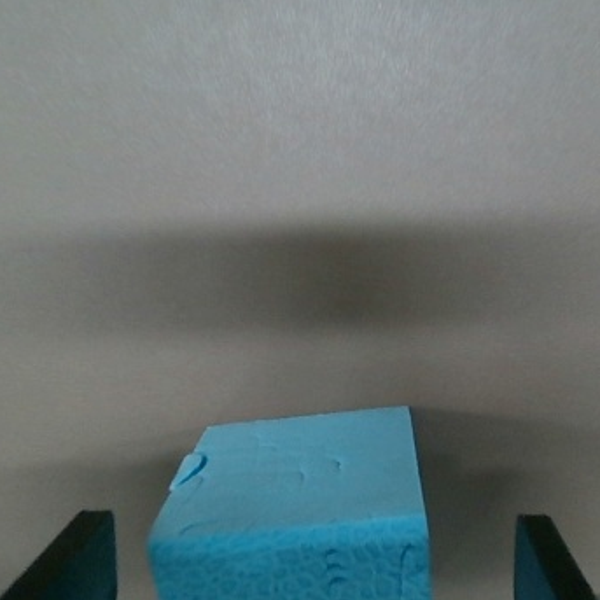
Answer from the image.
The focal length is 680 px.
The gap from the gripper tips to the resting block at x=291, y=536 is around 1 inch.
